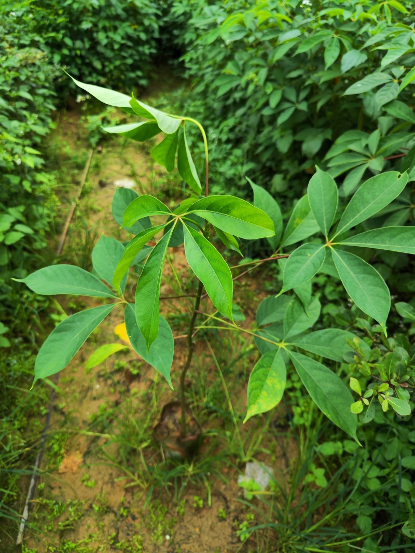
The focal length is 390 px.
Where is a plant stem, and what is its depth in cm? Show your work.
Pixel: (189, 356)
Edges: (181, 434), (199, 280)
Apparent span = √((199 − 181)² + (434 − 280)²) = 155 px
True span ≈ 22.6 cm
Distance = focal length × true span ÷ apparent span = 390 × 22.6 ÷ 155 = 56.9 cm
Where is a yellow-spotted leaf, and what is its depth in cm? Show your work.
Pixel: (266, 384)
Edges: (245, 422), (278, 349)
Apparent span = √((278 − 245)² + (422 − 349)²) = 80 px
True span ≈ 9.1 cm
Distance = focal length × true span ÷ apparent span = 390 × 9.1 ÷ 80 = 44.4 cm
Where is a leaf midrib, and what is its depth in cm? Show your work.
Pixel: (325, 394)
Edges: (292, 353), (354, 433)
Apparent span = √((354 − 292)² + (433 − 353)²) = 101 px
True span ≈ 11.1 cm
Distance = focal length × true span ÷ apparent span = 390 × 11.1 ÷ 101 = 42.9 cm
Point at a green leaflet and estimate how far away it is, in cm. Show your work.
Pixel: (151, 291)
Edges: (148, 352), (172, 227)
Apparent span = √((172 − 148)² + (352 − 227)²) = 127 px
True span ≈ 12.3 cm
Distance = focal length × true span ÷ apparent span = 390 × 12.3 ÷ 127 = 37.8 cm
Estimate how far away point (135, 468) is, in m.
0.789
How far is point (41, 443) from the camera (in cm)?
81.9
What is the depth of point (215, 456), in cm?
78.4
